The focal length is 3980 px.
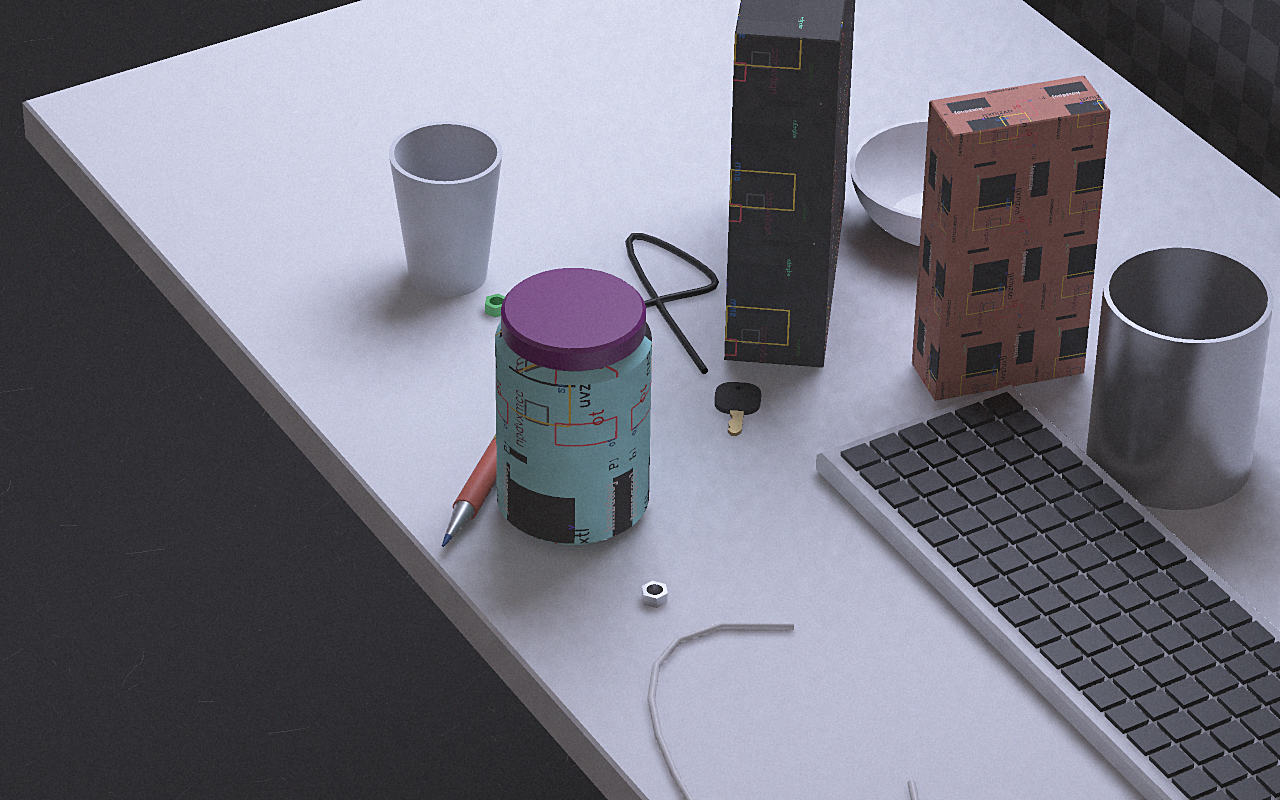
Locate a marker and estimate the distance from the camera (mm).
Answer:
(473,492), 2161 mm

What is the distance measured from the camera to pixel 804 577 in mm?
2129

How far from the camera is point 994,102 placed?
7.125 ft

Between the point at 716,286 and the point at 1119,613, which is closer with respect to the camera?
the point at 1119,613

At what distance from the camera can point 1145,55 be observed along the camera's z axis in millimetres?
2599

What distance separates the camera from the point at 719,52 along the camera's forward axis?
8.354 ft

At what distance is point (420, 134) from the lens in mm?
2317

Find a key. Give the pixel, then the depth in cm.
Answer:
(737,402), 224.6 cm

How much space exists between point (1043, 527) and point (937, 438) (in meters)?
0.094

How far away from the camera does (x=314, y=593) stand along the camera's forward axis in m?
3.225

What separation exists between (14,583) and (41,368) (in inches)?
11.50

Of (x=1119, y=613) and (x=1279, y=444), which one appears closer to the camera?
(x=1119, y=613)

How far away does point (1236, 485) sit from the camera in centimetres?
218.7

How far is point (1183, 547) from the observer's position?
6.991ft

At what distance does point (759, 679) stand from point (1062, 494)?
216 mm

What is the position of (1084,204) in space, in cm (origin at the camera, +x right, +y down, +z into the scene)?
(24.6, -10.8, 220.2)

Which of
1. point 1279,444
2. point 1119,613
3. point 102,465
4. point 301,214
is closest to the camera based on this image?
point 1119,613

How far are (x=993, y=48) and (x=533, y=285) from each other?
0.551m

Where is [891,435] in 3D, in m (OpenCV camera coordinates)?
(0.139, 0.020, 2.201)
